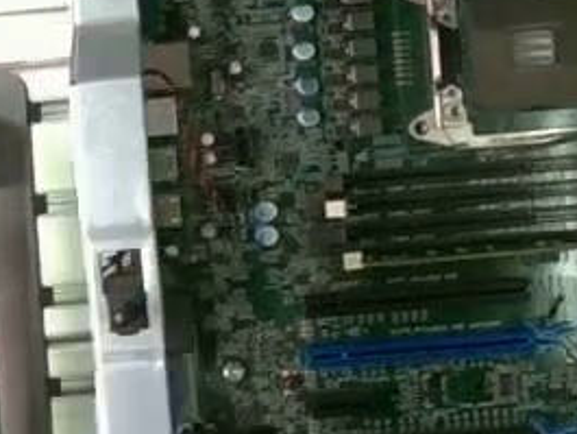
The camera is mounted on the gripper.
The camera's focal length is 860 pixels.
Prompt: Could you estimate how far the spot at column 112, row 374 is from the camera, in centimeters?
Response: Close to 19.8cm.

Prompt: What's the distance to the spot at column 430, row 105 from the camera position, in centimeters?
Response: Maybe 35.2cm.

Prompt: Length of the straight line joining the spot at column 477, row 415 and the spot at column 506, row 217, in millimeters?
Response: Around 81mm.

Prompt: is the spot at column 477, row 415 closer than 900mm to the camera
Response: yes

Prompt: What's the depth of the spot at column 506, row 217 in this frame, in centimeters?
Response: I'd estimate 35.6cm.

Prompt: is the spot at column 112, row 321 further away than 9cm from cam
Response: yes

